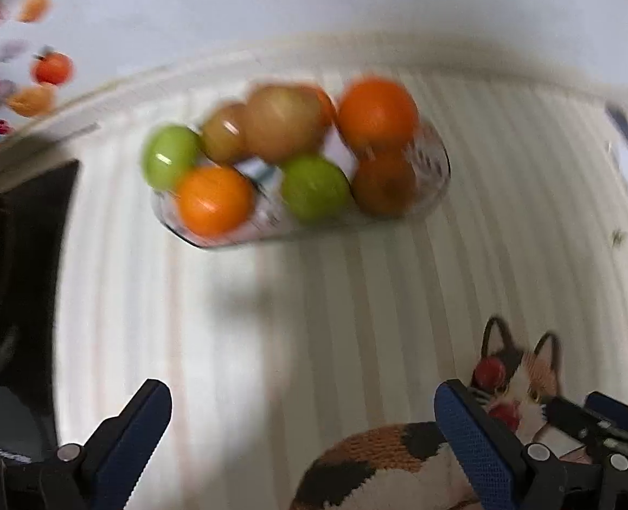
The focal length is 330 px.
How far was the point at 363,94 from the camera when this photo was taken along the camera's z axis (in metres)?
0.266

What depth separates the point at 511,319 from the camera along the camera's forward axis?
27.2cm

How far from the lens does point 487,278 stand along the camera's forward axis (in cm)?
28.8

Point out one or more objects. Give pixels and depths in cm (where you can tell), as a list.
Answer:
- black cooktop (27, 271): 28.6 cm
- mat (380, 486): 21.9 cm
- clear glass bowl (212, 238)

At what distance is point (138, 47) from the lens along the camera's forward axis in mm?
295

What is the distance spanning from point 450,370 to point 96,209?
40.1cm

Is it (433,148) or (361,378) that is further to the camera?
(433,148)

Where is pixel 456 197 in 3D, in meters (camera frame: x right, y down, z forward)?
(0.148, -0.063, 0.321)

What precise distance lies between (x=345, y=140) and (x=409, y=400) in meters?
0.225

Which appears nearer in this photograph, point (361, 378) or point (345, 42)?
point (361, 378)

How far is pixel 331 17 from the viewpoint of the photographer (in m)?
0.309

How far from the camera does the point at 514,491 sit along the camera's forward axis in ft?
0.171

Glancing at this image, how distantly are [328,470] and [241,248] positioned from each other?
0.208 m

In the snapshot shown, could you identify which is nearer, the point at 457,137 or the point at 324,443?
the point at 324,443

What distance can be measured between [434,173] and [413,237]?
0.219 ft

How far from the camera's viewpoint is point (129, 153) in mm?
346

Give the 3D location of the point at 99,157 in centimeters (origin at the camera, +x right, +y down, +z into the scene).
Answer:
(-27.0, -13.1, 34.7)

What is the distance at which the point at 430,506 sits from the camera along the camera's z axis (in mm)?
210
